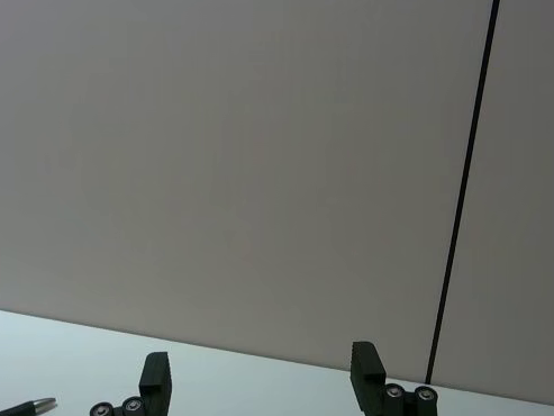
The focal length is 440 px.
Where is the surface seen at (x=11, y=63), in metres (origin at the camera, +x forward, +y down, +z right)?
(0.400, -0.134, -0.246)

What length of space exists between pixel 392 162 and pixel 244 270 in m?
0.163

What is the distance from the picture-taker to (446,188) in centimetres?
35.1

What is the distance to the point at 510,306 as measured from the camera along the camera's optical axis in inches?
14.41

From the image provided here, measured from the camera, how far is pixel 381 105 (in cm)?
34.3

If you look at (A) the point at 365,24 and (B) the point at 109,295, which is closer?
(A) the point at 365,24

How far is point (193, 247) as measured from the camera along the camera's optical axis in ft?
1.363

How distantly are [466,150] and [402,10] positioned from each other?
0.111m

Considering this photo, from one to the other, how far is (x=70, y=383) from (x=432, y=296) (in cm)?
33.0

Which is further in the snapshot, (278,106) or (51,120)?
(51,120)

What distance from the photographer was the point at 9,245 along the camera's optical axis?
1.522ft

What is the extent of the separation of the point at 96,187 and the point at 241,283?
0.553ft

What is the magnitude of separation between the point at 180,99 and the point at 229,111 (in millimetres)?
45

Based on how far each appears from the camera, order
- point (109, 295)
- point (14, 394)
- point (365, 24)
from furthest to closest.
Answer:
point (109, 295)
point (14, 394)
point (365, 24)

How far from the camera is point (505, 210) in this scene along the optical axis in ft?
1.133

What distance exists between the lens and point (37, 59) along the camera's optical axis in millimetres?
393

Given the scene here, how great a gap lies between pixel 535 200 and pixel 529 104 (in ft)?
0.233

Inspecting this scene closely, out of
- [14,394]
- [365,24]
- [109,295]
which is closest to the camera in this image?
[365,24]

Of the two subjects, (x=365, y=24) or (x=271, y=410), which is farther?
(x=271, y=410)

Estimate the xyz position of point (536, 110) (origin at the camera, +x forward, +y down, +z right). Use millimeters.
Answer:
(321, -68, 181)

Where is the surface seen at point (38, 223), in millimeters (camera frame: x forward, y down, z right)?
(447, 16, -249)

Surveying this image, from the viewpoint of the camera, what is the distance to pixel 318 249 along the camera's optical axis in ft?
1.275

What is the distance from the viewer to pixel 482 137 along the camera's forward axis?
334mm
